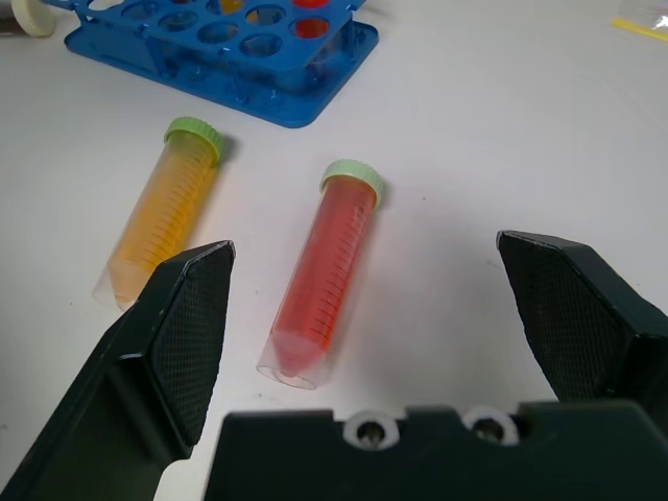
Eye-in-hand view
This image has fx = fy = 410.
1. Let me know the depth of the spot at pixel x=446, y=19. Report lengths in meters.
0.334 m
2. What's the distance from my viewpoint to the spot at pixel x=603, y=320 (meters)?
0.065 m
3. How far does the camera sit from the spot at pixel x=167, y=252 (meters)?
0.210 m
4. The spot at pixel x=134, y=381 and the spot at pixel x=603, y=320: distance (meters)?
0.073 m
